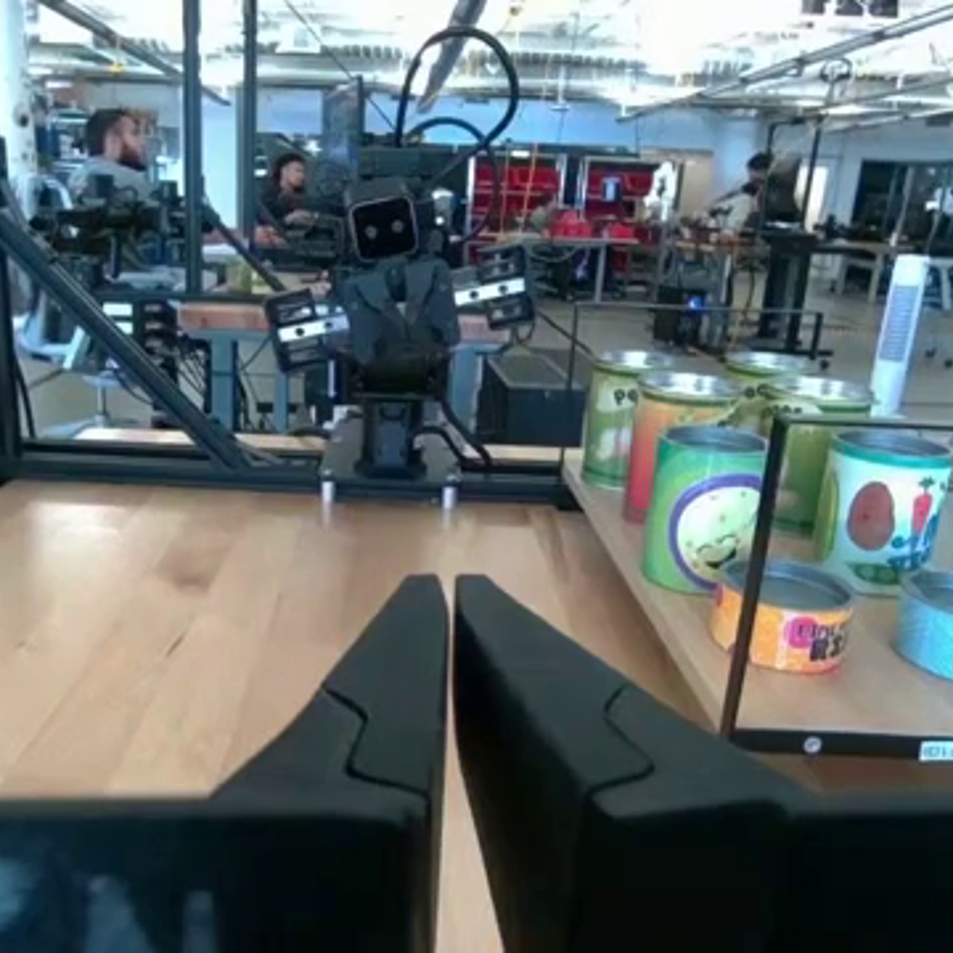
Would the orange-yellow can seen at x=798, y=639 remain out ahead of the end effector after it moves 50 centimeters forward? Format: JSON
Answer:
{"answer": false}
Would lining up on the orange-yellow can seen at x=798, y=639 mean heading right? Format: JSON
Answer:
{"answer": true}
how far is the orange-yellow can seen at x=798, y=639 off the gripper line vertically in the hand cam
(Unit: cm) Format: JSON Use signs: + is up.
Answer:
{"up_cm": -16.1}
